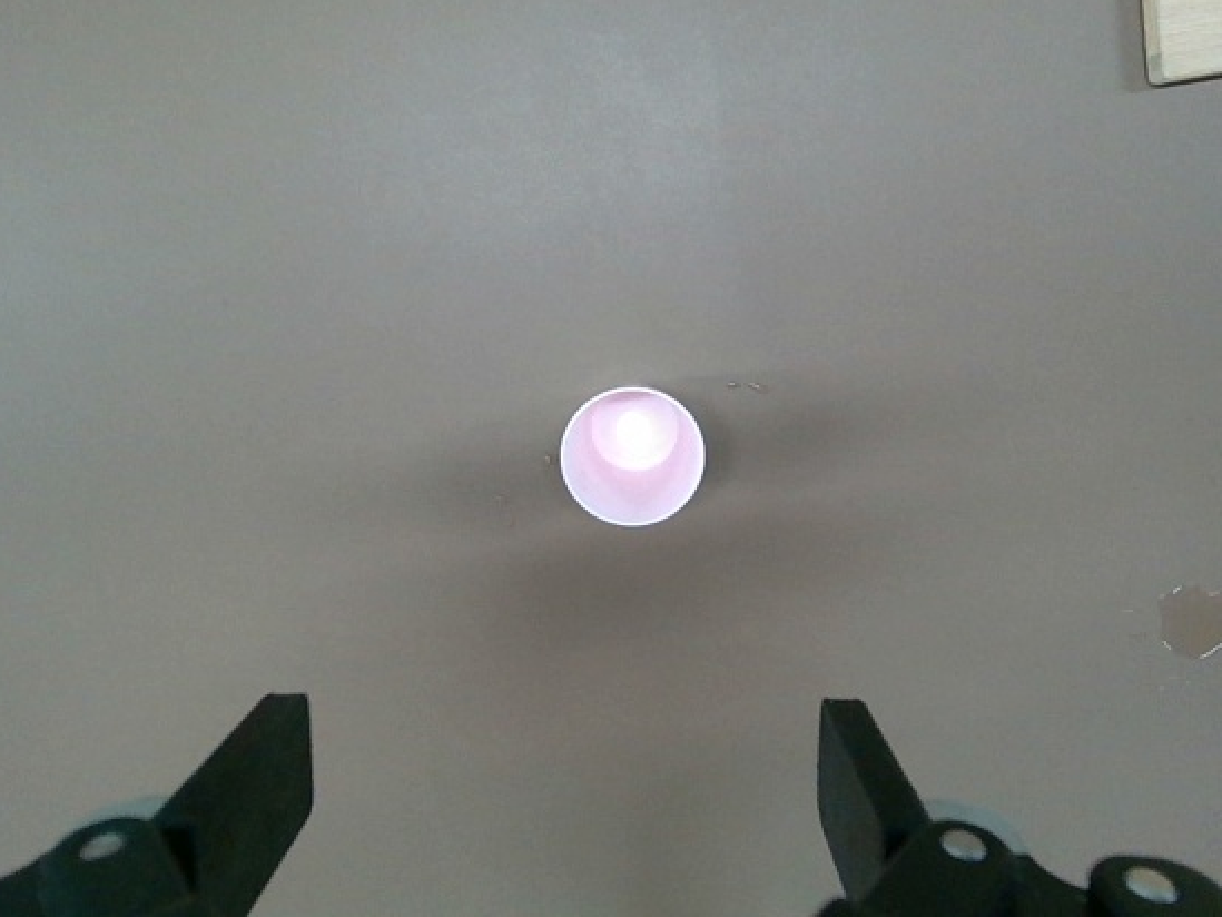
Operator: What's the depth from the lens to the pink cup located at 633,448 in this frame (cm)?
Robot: 54.1
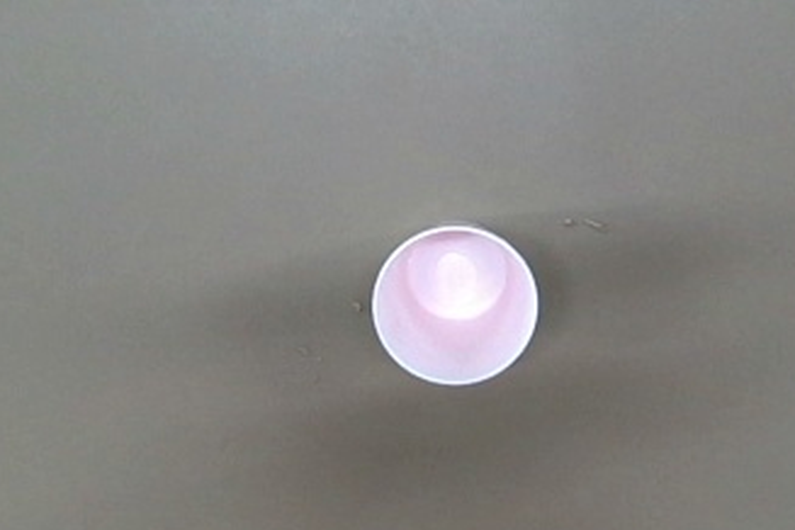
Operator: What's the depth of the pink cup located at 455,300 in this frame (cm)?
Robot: 52.0
